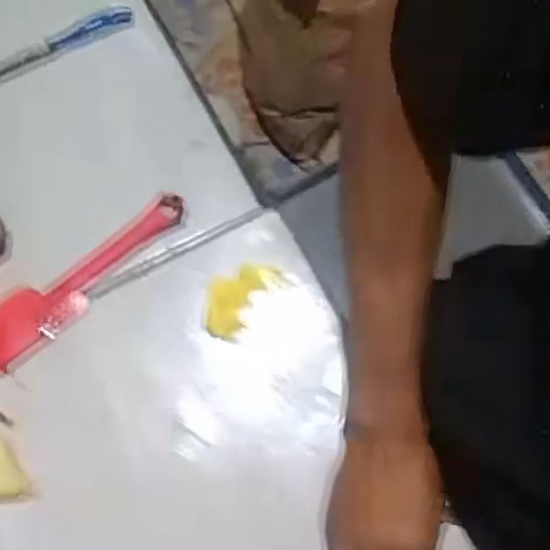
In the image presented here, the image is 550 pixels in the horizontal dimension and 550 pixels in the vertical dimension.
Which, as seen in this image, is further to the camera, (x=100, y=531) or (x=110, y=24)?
(x=110, y=24)

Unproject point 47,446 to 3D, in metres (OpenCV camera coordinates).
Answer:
(-0.171, 0.128, 0.474)

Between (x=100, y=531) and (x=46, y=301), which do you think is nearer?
(x=100, y=531)

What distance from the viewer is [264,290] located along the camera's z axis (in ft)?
1.677

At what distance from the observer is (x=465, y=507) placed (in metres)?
0.463

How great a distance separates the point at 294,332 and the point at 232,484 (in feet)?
0.404

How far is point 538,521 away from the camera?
45.0cm

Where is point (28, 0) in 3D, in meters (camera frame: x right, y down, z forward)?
(-0.229, -0.250, 0.626)

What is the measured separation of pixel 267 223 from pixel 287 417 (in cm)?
15.3

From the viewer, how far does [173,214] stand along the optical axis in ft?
1.718

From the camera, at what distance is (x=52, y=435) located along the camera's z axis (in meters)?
0.477

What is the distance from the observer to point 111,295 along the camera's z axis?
50.9 cm

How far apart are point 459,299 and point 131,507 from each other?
11.12 inches

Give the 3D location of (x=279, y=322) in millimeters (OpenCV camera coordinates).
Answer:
(2, 38, 506)

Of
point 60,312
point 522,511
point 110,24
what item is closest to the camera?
point 522,511

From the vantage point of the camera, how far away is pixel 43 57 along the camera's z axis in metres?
0.579

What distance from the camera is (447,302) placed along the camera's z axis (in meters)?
0.491

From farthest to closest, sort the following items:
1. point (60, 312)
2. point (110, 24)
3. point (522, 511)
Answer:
1. point (110, 24)
2. point (60, 312)
3. point (522, 511)

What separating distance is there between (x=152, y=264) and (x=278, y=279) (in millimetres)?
100

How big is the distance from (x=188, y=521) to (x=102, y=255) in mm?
216

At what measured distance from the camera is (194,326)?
50.5 cm

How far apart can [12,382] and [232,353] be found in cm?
16.9

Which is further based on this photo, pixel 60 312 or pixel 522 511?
pixel 60 312
